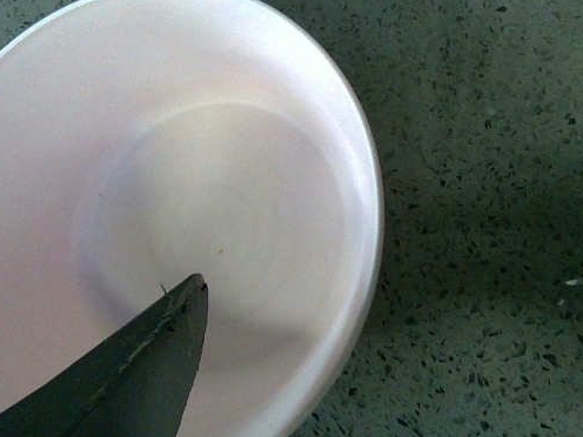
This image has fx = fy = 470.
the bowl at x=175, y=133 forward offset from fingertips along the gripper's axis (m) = 0.066
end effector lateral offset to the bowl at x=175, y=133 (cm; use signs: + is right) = -7.0
